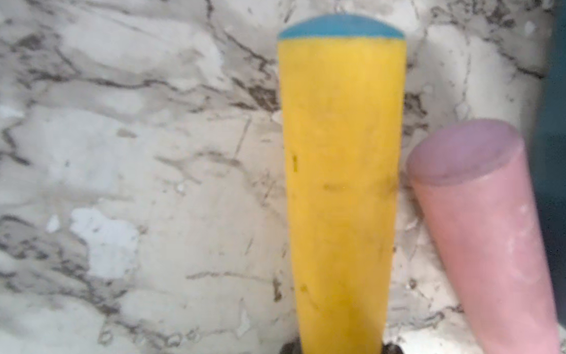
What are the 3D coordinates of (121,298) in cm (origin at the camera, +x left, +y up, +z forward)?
(3.8, -2.7, 9.2)

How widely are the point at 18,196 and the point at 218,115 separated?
0.046m

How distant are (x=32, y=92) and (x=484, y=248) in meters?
0.104

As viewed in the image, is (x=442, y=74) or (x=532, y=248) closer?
(x=532, y=248)

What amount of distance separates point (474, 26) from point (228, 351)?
0.111 m

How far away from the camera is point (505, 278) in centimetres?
7.3

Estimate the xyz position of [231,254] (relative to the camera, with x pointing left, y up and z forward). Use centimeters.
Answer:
(1.3, -1.9, 9.4)

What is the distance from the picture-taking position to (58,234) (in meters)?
0.089

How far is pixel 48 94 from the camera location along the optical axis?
0.277 feet

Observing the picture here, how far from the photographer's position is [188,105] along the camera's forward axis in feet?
0.289

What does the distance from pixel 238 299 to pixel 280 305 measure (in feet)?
0.037

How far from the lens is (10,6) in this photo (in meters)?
0.081

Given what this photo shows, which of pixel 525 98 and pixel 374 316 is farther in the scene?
pixel 525 98

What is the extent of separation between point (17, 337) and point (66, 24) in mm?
67

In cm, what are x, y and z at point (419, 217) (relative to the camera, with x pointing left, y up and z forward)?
(-4.1, -1.1, 9.9)

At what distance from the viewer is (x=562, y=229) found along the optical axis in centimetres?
8.4

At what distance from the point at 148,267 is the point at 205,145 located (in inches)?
1.24

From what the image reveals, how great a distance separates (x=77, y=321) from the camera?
92mm

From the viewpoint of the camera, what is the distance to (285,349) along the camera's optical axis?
92 mm

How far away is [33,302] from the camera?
9.0 cm
